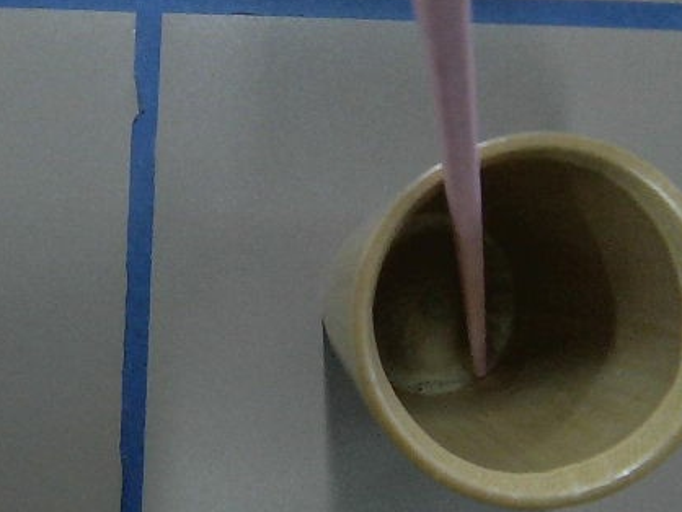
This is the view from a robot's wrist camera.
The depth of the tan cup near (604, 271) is 8in.
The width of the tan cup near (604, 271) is 3in.
